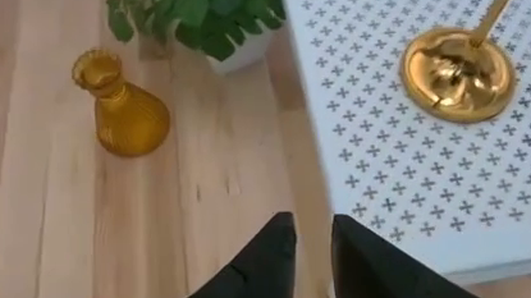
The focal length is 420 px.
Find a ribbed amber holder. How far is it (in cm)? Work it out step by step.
Position in the image: (133, 120)
Edge pixels: (74, 66), (155, 147)
Span in the image = √((155 - 74)² + (147 - 66)²) = 115 px
Real span ≈ 10.0 cm
Depth = focal length · real span / span in the image = 420 · 10.0 / 115 = 36.5 cm
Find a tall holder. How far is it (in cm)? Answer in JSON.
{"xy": [457, 67], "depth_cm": 24.3}
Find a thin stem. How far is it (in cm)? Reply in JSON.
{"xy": [485, 24], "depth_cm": 22.2}
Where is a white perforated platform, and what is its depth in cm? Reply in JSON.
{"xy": [474, 193], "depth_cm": 22.1}
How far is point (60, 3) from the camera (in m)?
0.470
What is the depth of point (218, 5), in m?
0.308
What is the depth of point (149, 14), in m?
0.366
